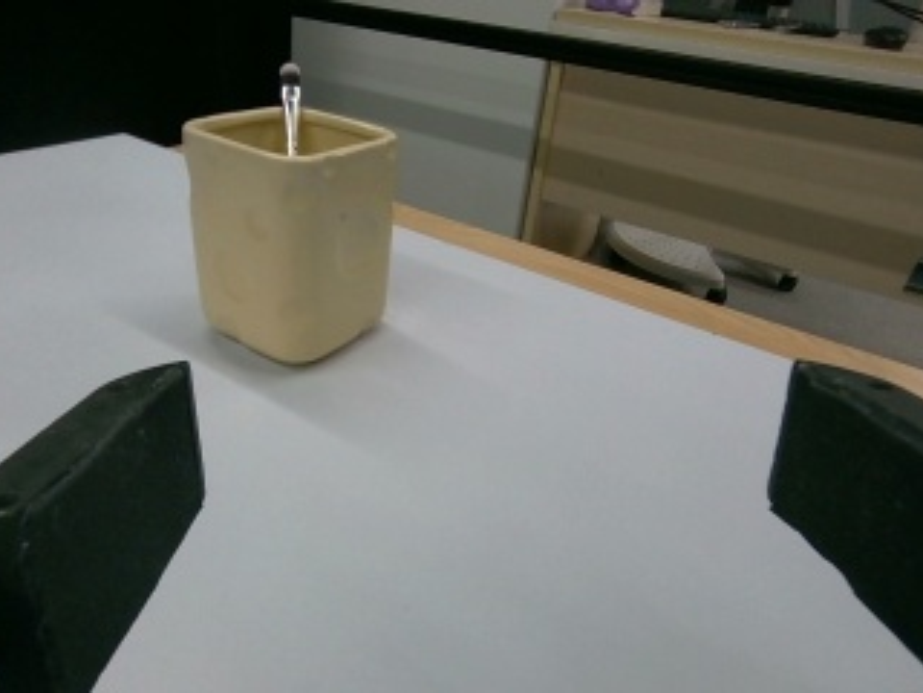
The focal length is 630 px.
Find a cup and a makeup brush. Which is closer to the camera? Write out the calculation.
Cup: at (289, 212), depth ≈ 27.0 cm
Makeup brush: at (289, 73), depth ≈ 33.1 cm
Depths: 27.0 < 33.1
Closer: cup
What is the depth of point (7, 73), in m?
1.176
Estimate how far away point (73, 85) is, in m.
1.285
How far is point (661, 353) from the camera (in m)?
0.365
